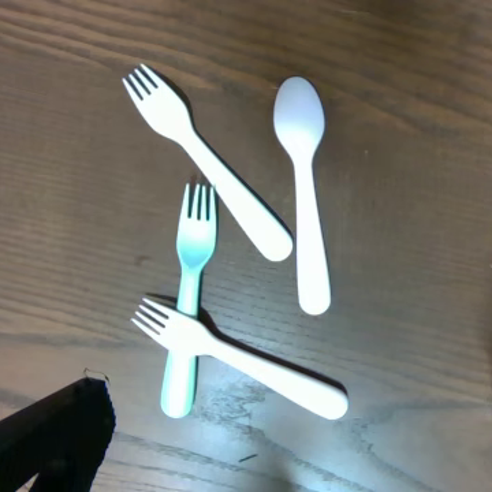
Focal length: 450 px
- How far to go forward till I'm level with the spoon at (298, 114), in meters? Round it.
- 0.23 meters.
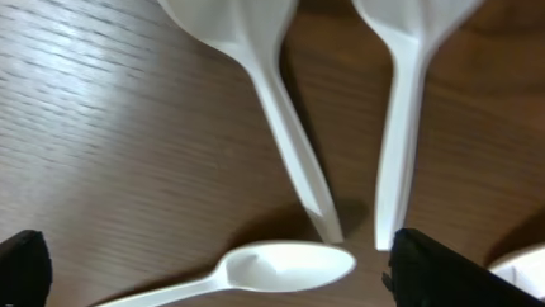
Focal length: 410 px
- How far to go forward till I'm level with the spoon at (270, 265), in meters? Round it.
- 0.06 meters.
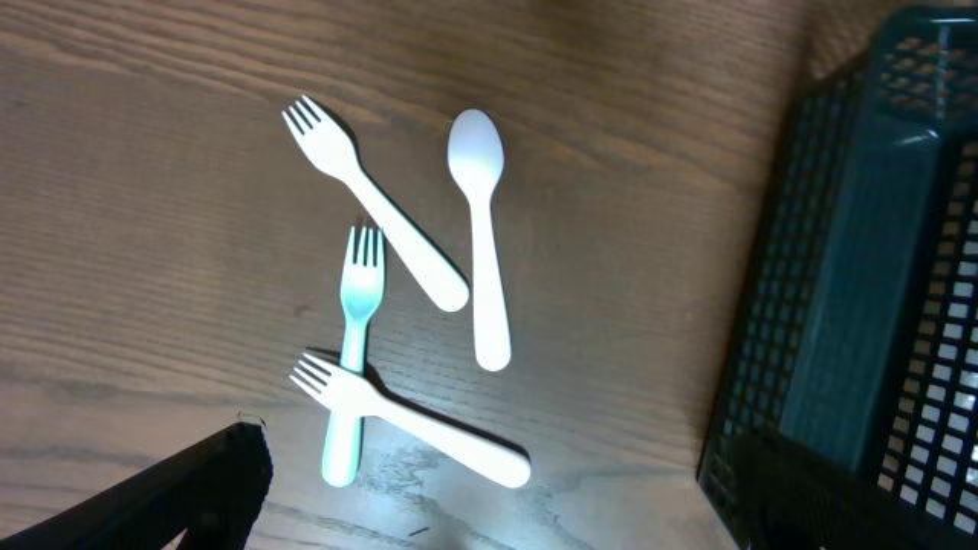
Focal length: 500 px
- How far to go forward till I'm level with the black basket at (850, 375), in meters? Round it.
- 0.19 meters.
